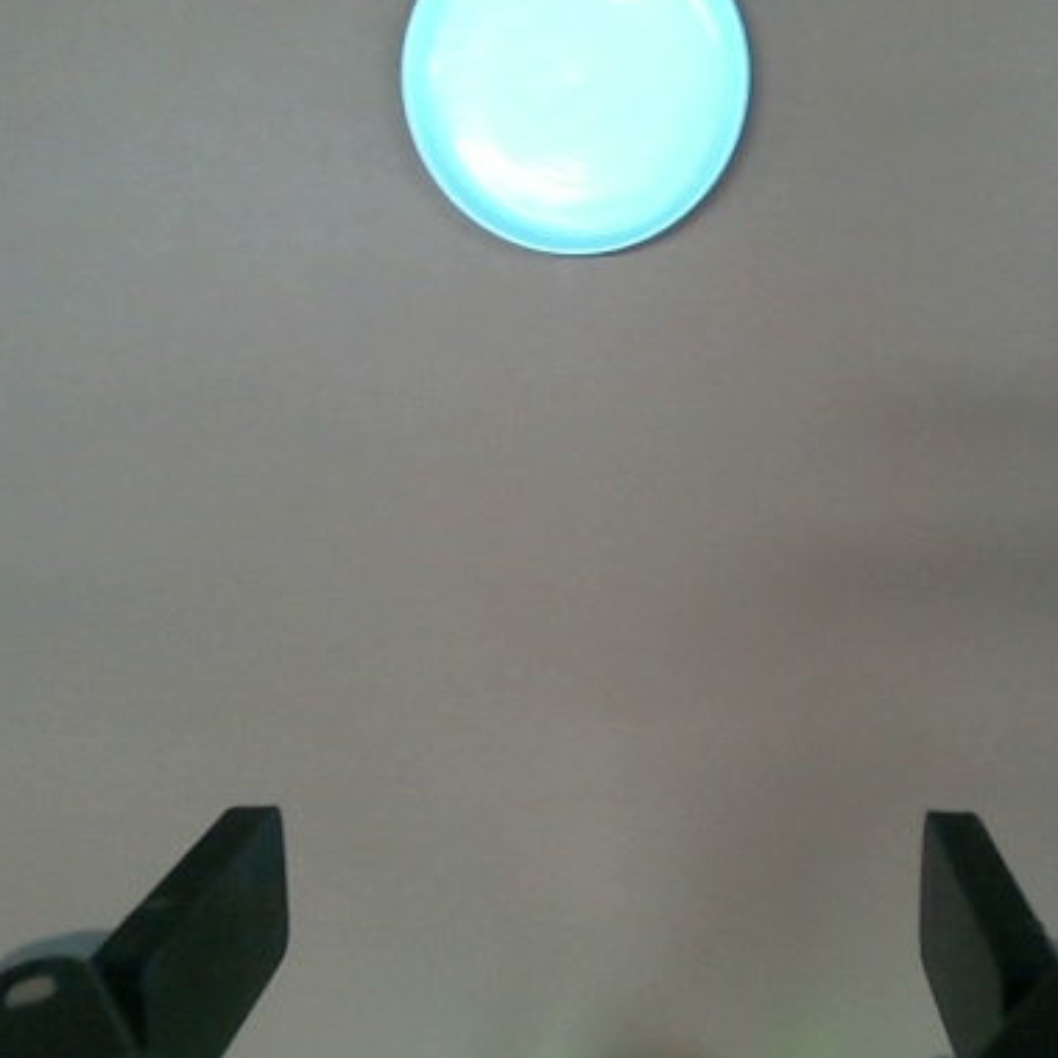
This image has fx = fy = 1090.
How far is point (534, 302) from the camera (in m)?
0.616
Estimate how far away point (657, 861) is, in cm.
67.4
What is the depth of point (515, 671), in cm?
65.5
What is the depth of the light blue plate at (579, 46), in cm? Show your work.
Real span ~ 18.6 cm
Edges: (403, 73), (749, 73)
Span in pixels = 749 - 403 = 346 px
Depth = focal length * real span / span in pixels = 1090 * 18.6 / 346 = 58.6 cm
